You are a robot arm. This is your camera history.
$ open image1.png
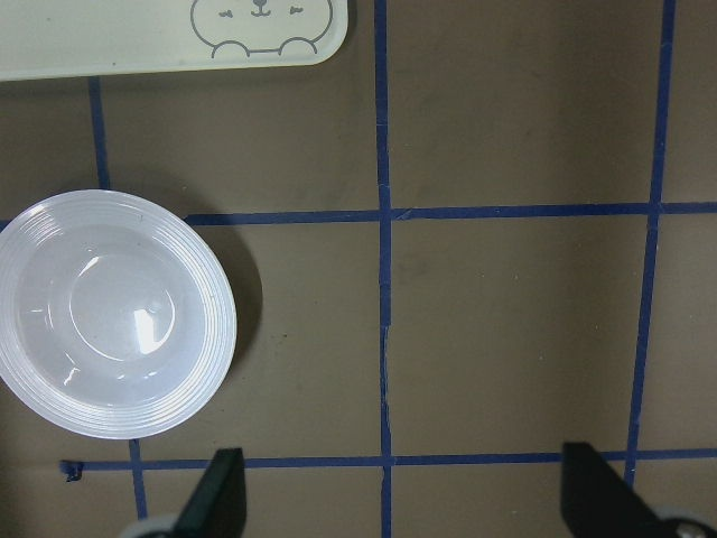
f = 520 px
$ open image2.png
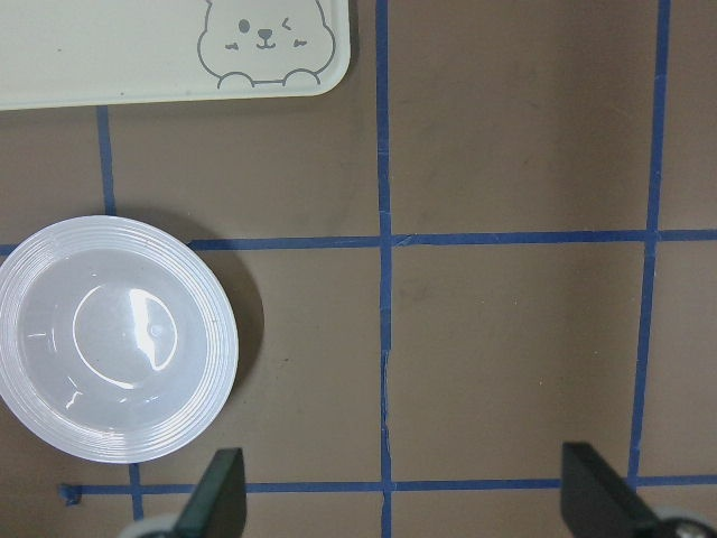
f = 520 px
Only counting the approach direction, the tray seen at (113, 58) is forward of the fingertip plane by 12.1 inches.
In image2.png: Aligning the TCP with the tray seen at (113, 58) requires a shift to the left.
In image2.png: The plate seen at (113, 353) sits 15.9 inches from the gripper's fingertips.
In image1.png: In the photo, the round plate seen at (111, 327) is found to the left of the gripper.
